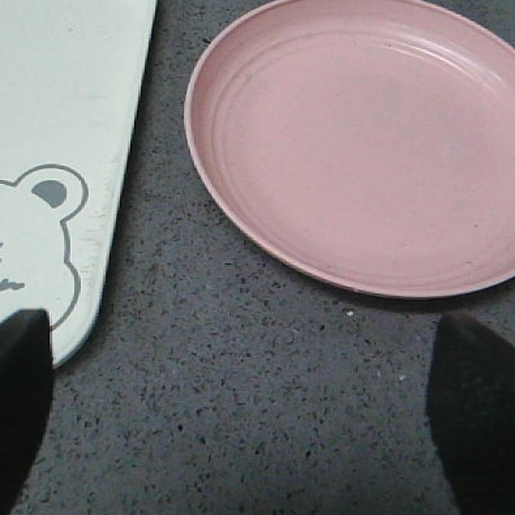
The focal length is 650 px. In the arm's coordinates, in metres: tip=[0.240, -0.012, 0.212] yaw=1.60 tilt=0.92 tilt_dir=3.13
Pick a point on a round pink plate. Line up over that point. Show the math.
Round pink plate: at (378, 140)
Going straight down, the gripper lands at: (220, 483)
Gap right in the image ≈ 0.080 m
Gap up in the image ≈ 0.172 m
Image right, in the arm's axes = (cos(yaw), sin(yaw)) = (cos(1.60), sin(1.60)) = (-0.029, 1.000)
Image up, in the arm's axes = (-sin(yaw), cos(yaw)) = (-1.000, -0.029)
Move = gap right · image right + gap up · image up = 0.080 · (-0.029, 1.000) + 0.172 · (-1.000, -0.029) = (-0.174, 0.075) m
New position = tip + move = (0.240, -0.012) + (-0.174, 0.075) = (0.066, 0.063) m
Length of the move = √((-0.174)² + 0.075²) = 0.189 m
Already lined up (within 0.02 m)? 0.189 ≥ 0.02, so no
